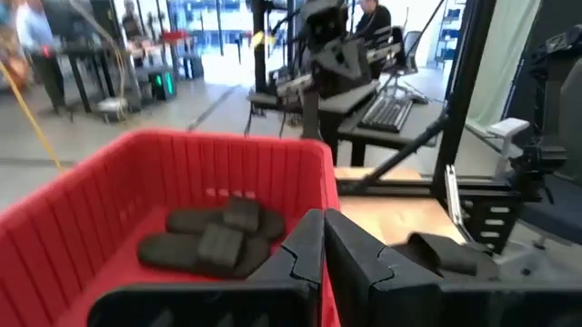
**Question:** Which one's nearer, pixel x=28, y=181 or pixel x=61, y=47?
**Answer:** pixel x=28, y=181

**Question:** Tell me the distance from the viewpoint to pixel x=452, y=228. (Unit: feet)
**Answer:** around 2.3 ft

**Question:** Can you tell how far pixel x=566, y=156 is from the camera (feet)?
**Answer:** around 2.5 ft

**Question:** What is the Euclidean distance between pixel x=28, y=181 and pixel x=452, y=228 (feet)?
**Answer:** around 10.6 ft

**Question:** Pixel x=436, y=46 is how far from the camera (feet)?
**Answer:** around 16.1 ft

**Question:** How far is pixel x=155, y=226 away from pixel x=436, y=46 (feet)?
**Answer:** around 18.0 ft

**Question:** Camera distance of pixel x=155, y=226 (feet)?
**Answer:** around 2.1 ft

**Question:** From where this photo was taken, how far away is pixel x=155, y=115 (feet)?
**Answer:** around 14.1 ft

